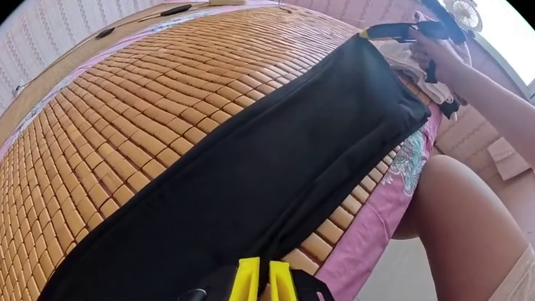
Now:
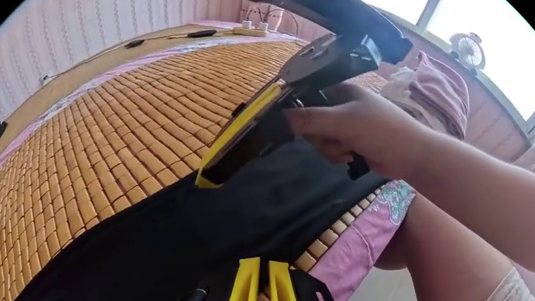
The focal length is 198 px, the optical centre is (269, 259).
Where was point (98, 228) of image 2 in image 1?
[88, 240]
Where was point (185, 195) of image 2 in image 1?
[175, 186]
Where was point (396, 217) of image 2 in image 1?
[408, 188]
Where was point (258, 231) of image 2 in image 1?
[264, 219]
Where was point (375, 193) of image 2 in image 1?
[387, 163]
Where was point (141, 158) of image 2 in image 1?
[124, 152]
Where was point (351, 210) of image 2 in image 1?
[363, 185]
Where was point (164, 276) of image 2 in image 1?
[167, 284]
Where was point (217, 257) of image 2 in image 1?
[222, 254]
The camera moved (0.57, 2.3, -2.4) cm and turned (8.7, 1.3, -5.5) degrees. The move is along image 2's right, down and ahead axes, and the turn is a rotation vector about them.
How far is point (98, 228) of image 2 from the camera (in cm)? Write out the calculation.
Same point in image 1: (88, 240)
Lens distortion: too large to triangulate
Estimated depth ≈ 19.5 cm
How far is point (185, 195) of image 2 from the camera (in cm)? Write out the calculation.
Same point in image 1: (175, 186)
Lens distortion: too large to triangulate
Estimated depth ≈ 23.6 cm
